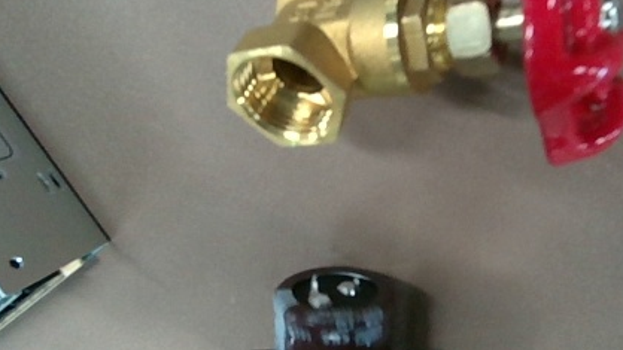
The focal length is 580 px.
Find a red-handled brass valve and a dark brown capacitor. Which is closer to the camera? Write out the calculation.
Red-handled brass valve: at (349, 37), depth ≈ 10.8 cm
Dark brown capacitor: at (333, 313), depth ≈ 13.3 cm
Compare the depths: 10.8 < 13.3
Closer to the camera: red-handled brass valve
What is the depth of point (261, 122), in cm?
11.8
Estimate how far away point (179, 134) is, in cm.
16.3
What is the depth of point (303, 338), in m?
0.134
